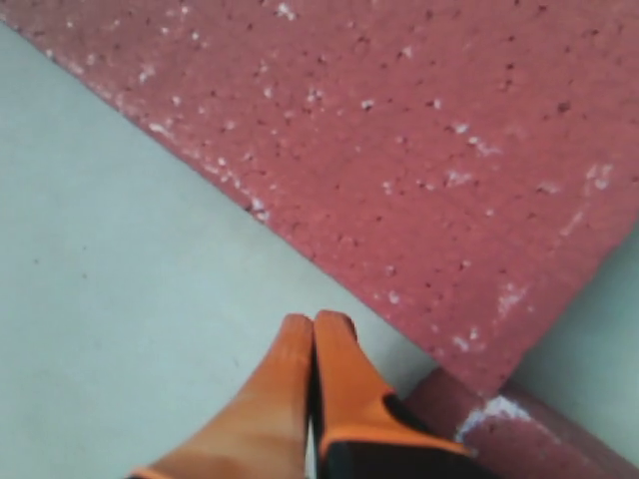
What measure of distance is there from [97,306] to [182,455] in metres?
0.128

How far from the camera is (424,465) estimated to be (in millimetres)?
62

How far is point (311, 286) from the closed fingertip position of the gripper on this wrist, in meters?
0.046

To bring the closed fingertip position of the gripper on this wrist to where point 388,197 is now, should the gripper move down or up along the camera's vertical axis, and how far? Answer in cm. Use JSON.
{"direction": "up", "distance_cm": 3.7}

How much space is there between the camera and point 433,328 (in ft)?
0.358

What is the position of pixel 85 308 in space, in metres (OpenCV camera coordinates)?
(-0.082, 0.032, 0.176)

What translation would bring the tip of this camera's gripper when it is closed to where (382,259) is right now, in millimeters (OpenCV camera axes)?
(15, -22, -10)

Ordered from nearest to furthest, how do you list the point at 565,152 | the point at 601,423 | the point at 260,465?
1. the point at 260,465
2. the point at 565,152
3. the point at 601,423

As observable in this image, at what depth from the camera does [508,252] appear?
0.107 metres

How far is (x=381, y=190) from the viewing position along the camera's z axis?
11.0 centimetres

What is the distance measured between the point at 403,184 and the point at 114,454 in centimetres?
14.6

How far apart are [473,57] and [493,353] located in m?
0.065

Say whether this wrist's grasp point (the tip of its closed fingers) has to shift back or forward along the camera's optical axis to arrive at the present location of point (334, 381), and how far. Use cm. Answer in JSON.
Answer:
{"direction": "back", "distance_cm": 3.5}

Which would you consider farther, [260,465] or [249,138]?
[249,138]

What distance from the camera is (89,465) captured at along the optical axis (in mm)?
178

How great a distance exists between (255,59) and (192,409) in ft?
0.403

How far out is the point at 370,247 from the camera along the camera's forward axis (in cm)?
11.0

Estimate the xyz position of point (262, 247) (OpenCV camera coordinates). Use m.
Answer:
(-0.019, 0.010, 0.167)

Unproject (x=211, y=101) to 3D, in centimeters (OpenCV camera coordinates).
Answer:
(-2.5, -2.7, 11.3)

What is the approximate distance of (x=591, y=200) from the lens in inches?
4.15

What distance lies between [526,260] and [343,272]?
40mm

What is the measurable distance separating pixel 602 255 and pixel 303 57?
7.8 cm

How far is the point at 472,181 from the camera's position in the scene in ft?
0.354

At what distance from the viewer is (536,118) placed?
0.349ft

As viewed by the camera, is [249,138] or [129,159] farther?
[129,159]

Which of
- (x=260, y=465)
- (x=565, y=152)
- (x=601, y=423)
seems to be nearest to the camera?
(x=260, y=465)

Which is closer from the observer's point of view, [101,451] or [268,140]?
[268,140]
